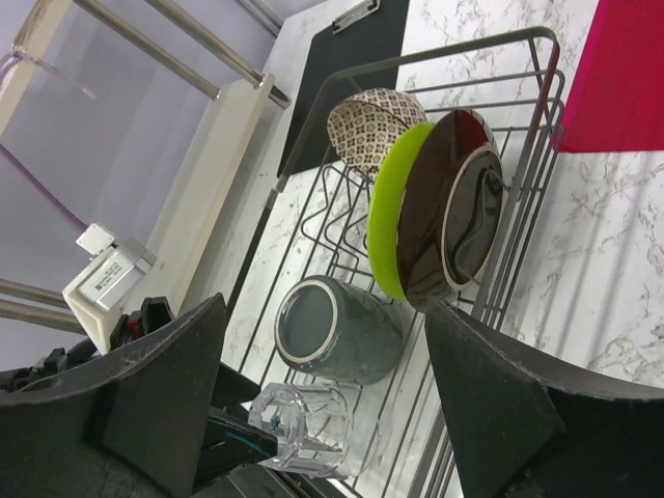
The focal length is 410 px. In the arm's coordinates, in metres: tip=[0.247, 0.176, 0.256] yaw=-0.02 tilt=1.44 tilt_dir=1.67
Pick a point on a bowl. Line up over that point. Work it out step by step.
Bowl: pixel (365, 125)
Going straight down, the gripper lands at: (534, 398)
Offset right in the image ~ -0.069 m
Offset up in the image ~ 0.260 m
Image right, in the arm's axes = (cos(yaw), sin(yaw)) = (cos(-0.02), sin(-0.02)) = (1.000, -0.020)
Image up, in the arm's axes = (-sin(yaw), cos(yaw)) = (0.020, 1.000)
Move = offset right * image right + offset up * image up = -0.069 * (1.000, -0.020) + 0.260 * (0.020, 1.000) = (-0.064, 0.261) m
Target = tip + move = (0.247, 0.176) + (-0.064, 0.261) = (0.183, 0.437) m
Length of the move = sqrt((-0.064)**2 + 0.261**2) = 0.269 m
Lined up already (within 0.02 m)? 0.269 >= 0.02, so no
